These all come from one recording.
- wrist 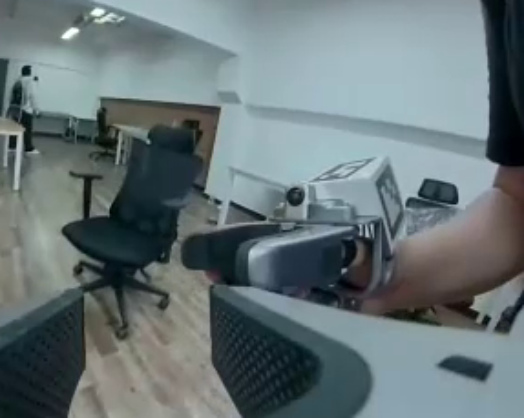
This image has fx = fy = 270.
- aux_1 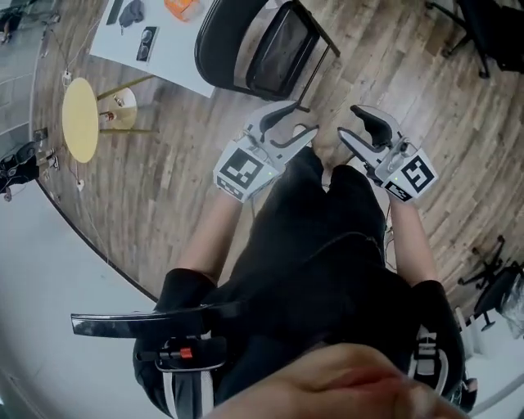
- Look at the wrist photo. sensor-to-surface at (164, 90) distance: 505 centimetres
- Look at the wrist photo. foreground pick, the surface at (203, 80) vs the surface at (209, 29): the surface at (209, 29)
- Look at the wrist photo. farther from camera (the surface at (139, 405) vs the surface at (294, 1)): the surface at (294, 1)
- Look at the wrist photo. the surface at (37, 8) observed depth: 325 centimetres
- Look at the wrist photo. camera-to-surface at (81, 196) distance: 278 centimetres
